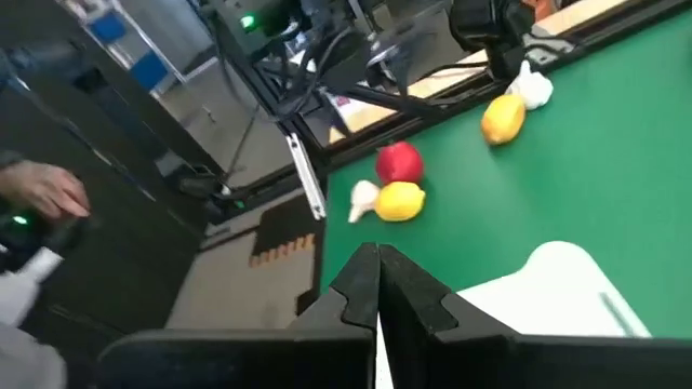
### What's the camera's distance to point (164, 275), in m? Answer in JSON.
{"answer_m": 2.25}

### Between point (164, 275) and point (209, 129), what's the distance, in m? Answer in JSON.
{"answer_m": 1.91}

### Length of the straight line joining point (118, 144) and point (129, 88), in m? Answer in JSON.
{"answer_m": 0.55}

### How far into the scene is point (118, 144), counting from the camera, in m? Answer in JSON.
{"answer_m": 2.26}

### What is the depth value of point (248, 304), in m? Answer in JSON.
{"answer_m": 1.87}

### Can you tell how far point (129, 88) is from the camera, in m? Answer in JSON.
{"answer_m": 2.54}

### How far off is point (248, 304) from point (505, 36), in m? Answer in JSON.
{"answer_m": 1.76}

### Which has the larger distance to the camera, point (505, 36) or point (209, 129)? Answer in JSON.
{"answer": "point (209, 129)"}

